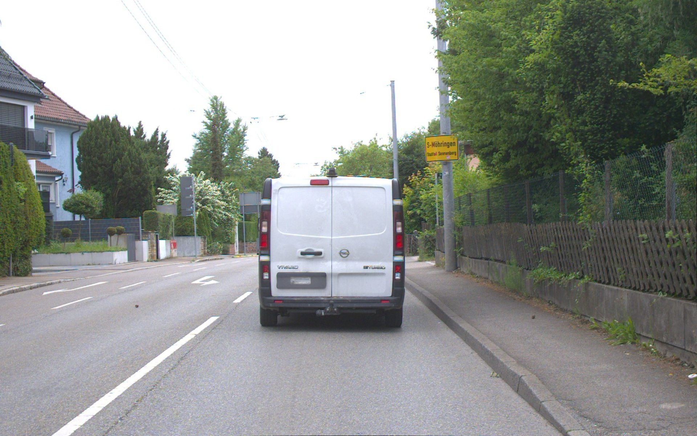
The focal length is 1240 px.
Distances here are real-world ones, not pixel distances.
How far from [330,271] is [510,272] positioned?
7531 millimetres

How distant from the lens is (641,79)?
49.9 ft

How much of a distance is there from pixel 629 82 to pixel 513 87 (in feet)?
11.6

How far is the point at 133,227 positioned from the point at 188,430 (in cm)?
4683

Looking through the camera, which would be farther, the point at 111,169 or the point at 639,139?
the point at 111,169

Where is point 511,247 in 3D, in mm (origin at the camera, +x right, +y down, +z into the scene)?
(2887, 598, 21742)

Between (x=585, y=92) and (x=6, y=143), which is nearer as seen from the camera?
(x=585, y=92)

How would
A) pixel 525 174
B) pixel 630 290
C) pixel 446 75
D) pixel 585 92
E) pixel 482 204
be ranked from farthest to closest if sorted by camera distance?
pixel 482 204
pixel 525 174
pixel 446 75
pixel 585 92
pixel 630 290

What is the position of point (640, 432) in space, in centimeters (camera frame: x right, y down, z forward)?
(192, 142, 812)

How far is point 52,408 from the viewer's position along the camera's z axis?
371 inches

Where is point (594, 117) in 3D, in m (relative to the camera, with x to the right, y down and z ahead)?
(3.06, -1.17, 15.30)

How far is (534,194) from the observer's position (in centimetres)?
2254

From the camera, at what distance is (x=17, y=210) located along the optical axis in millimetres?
33337

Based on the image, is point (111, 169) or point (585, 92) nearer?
point (585, 92)

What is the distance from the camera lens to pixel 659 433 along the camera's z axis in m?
8.14

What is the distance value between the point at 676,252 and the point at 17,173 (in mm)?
25399

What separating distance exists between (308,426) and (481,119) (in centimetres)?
1148

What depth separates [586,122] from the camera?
50.5ft

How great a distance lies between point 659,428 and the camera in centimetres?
838

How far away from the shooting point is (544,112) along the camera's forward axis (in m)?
17.3

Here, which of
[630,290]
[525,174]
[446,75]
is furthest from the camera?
[525,174]

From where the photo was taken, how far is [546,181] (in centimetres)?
2014

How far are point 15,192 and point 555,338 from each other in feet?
74.3
